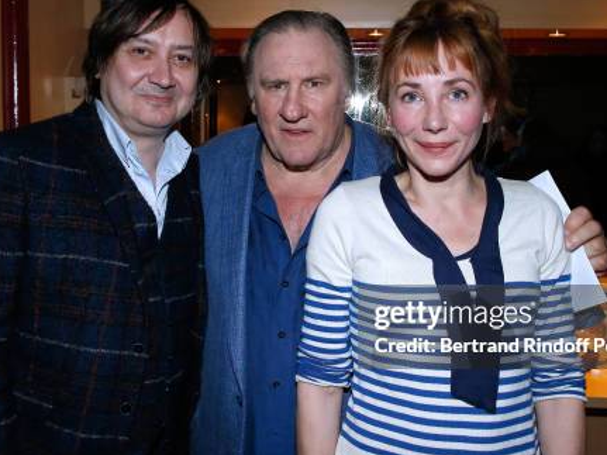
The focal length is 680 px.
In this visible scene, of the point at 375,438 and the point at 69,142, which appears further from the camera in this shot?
the point at 69,142

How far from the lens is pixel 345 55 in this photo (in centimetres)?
183

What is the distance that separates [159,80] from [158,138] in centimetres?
15

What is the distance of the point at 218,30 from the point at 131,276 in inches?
120

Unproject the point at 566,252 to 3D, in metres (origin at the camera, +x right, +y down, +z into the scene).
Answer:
(0.51, 0.05, 1.33)

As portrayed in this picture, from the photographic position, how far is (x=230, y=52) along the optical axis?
432 cm

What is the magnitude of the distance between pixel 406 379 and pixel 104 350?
2.10 ft

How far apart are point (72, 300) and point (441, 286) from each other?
754mm

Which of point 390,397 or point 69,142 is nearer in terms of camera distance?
point 390,397

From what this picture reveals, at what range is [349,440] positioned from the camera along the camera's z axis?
127cm

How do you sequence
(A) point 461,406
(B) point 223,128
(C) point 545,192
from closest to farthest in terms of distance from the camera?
(A) point 461,406 < (C) point 545,192 < (B) point 223,128

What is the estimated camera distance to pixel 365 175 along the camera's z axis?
1.76 m

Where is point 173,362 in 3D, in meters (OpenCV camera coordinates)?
(-0.30, 0.31, 1.57)

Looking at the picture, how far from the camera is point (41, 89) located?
3533 millimetres

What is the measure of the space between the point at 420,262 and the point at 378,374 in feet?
0.71

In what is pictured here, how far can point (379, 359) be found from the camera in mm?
1232

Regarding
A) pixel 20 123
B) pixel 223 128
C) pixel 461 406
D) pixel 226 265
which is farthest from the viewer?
pixel 223 128

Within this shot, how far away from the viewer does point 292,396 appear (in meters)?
1.65

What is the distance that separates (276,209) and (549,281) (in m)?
0.72

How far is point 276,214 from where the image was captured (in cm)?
174

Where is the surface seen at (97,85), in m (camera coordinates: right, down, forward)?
(-0.52, -0.36, 1.69)

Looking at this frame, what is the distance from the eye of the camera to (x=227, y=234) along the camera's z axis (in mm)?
1694
